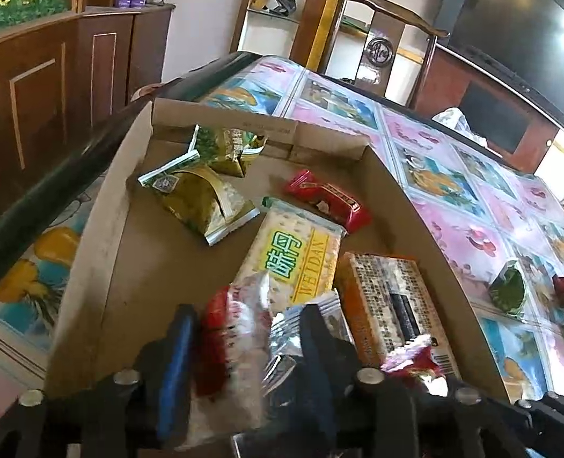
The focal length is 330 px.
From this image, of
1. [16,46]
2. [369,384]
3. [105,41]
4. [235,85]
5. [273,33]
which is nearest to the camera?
[369,384]

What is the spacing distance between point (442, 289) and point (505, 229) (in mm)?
257

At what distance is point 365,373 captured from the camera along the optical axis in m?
0.08

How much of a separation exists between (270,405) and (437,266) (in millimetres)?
153

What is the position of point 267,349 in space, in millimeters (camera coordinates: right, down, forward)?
(-4, 42, 109)

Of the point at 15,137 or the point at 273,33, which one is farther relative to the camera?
the point at 273,33

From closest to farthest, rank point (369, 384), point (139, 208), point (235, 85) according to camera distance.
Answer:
point (369, 384) → point (139, 208) → point (235, 85)

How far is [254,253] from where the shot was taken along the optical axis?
0.17 metres

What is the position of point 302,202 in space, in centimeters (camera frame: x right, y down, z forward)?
(1.6, -2.0, 25.1)

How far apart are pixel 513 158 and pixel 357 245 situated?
6.650 ft

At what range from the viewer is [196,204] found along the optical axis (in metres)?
0.19

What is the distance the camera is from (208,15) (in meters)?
1.33

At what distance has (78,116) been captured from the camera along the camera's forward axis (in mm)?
1106

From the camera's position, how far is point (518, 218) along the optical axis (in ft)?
1.37

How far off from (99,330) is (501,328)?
28.6 cm

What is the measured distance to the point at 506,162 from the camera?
2.094 feet

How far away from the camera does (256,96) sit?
0.40 m

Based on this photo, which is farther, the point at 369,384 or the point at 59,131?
the point at 59,131

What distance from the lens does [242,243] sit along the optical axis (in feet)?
0.66

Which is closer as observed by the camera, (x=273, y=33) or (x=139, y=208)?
(x=139, y=208)

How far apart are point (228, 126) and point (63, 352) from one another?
0.22m

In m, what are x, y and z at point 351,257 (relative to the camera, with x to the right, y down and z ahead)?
(0.041, 0.016, 0.190)

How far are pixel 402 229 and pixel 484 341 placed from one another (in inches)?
4.29
